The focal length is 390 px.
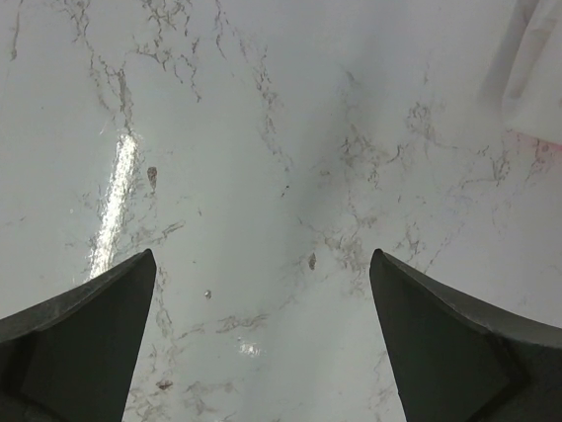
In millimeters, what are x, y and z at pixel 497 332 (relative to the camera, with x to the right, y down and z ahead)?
(41, 23, 75)

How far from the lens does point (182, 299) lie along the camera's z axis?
0.935 ft

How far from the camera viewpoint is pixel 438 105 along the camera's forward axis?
0.860ft

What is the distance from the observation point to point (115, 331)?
0.110 meters

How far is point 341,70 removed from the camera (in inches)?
10.10

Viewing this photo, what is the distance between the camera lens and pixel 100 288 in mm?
105

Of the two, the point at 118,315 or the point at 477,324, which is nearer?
the point at 477,324

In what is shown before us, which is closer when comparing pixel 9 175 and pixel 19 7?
pixel 19 7

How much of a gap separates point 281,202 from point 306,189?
1.9 cm

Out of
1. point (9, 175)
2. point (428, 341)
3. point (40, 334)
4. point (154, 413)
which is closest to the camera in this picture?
point (40, 334)

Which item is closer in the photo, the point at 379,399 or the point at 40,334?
the point at 40,334

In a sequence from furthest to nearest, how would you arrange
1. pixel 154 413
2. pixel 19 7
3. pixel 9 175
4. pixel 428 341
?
pixel 154 413 → pixel 9 175 → pixel 19 7 → pixel 428 341

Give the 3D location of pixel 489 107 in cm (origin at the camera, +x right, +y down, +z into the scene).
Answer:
(14.0, -7.0, 26.3)

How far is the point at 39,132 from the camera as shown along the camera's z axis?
260 millimetres

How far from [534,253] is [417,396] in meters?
0.229

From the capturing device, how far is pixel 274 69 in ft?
0.838

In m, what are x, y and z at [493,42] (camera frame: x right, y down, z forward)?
(0.139, -0.111, 0.255)

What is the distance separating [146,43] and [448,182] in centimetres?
22.6

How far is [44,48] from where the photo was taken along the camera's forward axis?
250mm

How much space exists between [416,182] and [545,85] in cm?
9.1

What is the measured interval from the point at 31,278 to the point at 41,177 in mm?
77

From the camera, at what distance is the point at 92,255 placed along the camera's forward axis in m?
0.277

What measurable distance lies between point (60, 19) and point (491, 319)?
292 mm
